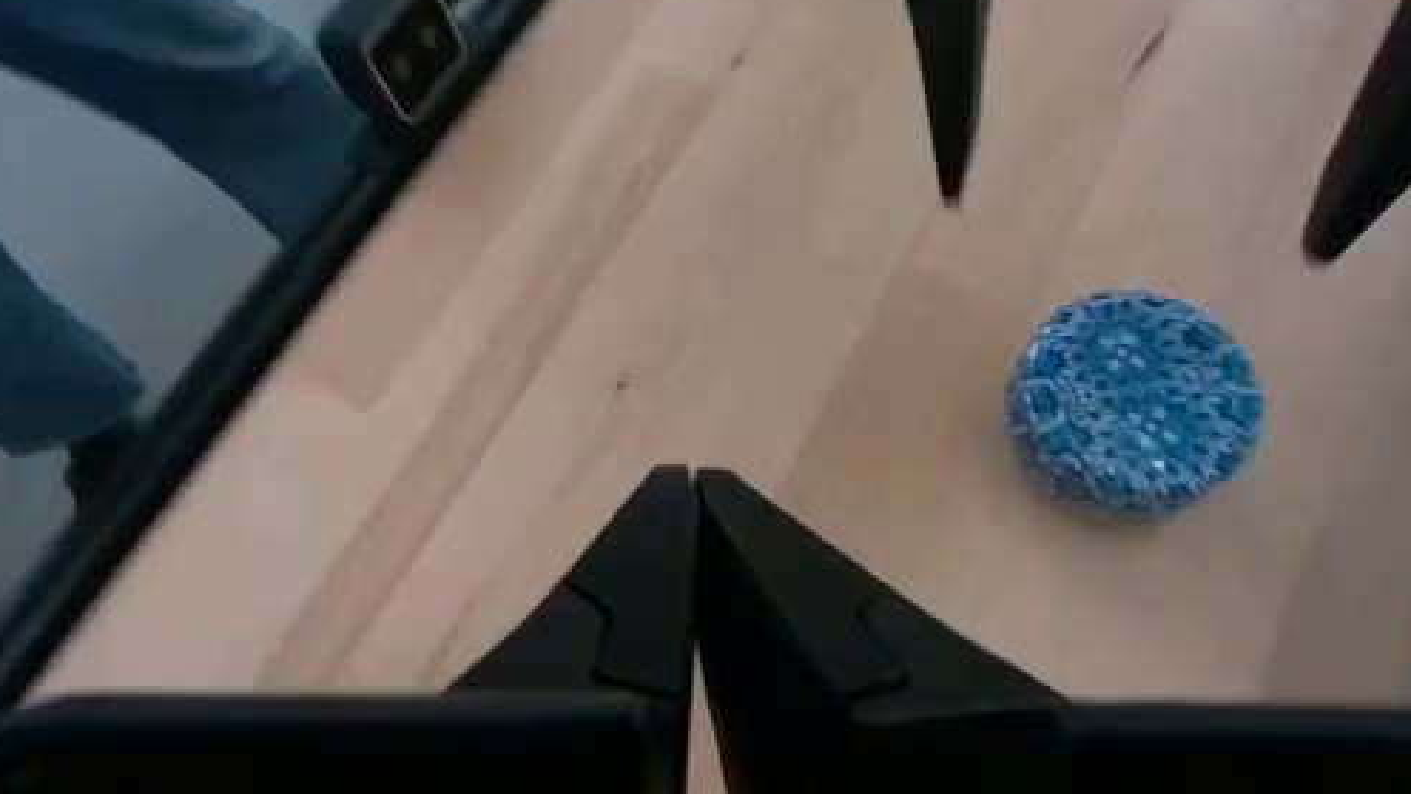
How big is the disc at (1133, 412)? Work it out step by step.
Physical size ≈ 6.5 cm
Edges: (1133, 291), (1133, 513)
Size in the image = 513 - 291 = 222 px
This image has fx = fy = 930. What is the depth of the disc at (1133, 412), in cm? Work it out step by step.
Depth = focal length · physical size / size in the image = 930 · 6.5 / 222 = 27.2 cm
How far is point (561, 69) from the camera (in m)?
0.39
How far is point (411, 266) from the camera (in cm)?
35.9
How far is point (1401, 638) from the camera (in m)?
0.25
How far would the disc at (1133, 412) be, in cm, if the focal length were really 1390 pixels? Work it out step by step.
Depth = focal length · physical size / size in the image = 1390 · 6.5 / 222 = 40.7 cm
